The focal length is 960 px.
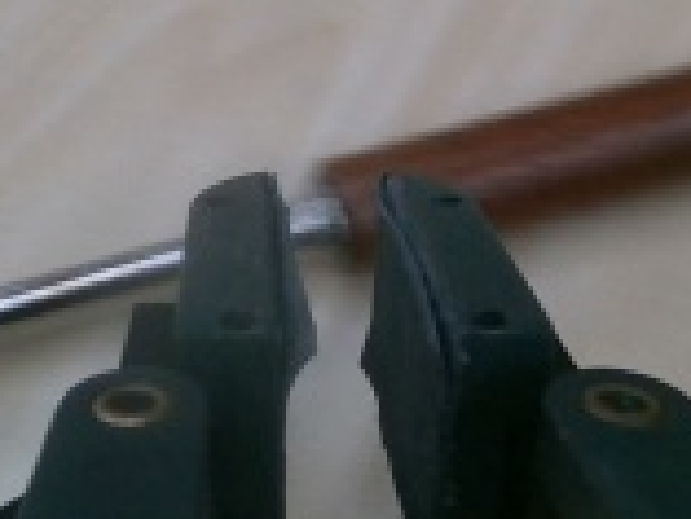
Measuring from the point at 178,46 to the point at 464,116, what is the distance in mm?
50

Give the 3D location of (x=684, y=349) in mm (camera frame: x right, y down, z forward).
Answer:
(48, 13, 146)

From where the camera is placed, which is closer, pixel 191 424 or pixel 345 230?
pixel 191 424

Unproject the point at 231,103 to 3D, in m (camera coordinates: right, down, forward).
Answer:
(-0.019, -0.026, 0.158)

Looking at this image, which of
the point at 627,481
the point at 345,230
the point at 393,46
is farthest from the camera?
the point at 393,46

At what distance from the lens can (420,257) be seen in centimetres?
9.0

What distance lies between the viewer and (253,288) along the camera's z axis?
0.084m

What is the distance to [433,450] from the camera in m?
0.083

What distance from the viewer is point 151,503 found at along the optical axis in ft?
0.201

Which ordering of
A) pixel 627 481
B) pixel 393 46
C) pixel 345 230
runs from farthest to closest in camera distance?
pixel 393 46
pixel 345 230
pixel 627 481

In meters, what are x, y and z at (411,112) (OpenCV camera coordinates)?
(0.011, -0.025, 0.160)

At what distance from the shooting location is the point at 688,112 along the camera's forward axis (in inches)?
5.91

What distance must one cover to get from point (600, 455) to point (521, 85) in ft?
0.344

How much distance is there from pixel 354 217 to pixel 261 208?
0.034 meters

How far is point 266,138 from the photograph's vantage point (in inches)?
6.14

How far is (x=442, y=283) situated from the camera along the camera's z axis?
85mm

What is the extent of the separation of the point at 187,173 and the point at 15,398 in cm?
4.4

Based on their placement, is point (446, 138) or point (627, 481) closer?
point (627, 481)

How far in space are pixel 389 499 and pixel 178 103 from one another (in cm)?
7.2

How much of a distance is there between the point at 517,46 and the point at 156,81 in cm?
6.3

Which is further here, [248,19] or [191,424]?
[248,19]

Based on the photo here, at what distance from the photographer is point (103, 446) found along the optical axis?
66mm

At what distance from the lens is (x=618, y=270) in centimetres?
15.1
